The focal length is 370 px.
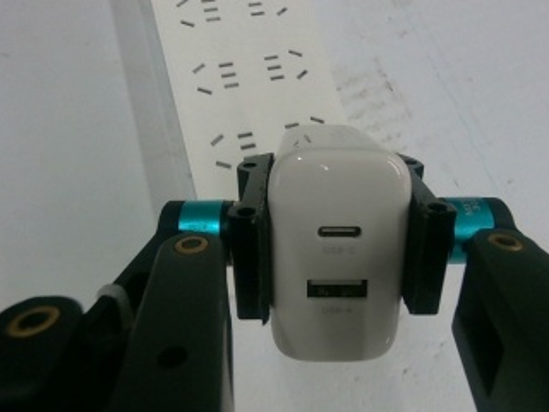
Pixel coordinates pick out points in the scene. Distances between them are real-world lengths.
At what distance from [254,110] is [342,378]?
148 mm

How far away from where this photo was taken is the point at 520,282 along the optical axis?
6.2cm

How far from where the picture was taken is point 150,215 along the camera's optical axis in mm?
205

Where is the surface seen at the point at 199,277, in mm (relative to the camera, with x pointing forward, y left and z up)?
(67, 13, -13)

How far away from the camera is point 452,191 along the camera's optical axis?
0.228 meters

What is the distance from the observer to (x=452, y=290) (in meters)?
0.211

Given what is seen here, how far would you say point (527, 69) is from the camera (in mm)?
259

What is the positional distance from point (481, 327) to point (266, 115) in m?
0.150

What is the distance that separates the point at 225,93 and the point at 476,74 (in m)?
0.180

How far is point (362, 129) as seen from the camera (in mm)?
232

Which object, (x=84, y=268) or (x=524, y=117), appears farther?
(x=524, y=117)

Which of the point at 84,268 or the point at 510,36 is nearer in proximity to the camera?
the point at 84,268

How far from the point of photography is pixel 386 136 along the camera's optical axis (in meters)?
0.233

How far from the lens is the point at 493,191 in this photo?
0.231m

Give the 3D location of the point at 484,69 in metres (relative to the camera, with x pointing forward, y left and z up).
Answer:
(0.255, -0.149, 0.097)

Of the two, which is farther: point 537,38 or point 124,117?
point 537,38

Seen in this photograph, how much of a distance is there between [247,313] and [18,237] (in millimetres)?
162
